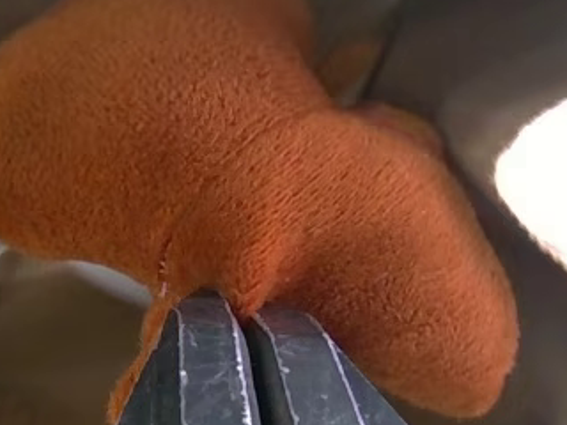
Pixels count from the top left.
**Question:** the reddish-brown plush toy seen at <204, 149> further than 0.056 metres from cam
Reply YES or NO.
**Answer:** YES

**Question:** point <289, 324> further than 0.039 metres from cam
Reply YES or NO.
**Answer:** YES

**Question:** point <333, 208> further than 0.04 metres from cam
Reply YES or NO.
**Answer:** YES

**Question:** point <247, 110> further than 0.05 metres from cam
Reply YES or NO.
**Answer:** YES

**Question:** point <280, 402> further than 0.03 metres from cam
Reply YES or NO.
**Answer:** YES

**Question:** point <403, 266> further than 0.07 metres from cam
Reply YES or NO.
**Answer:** YES

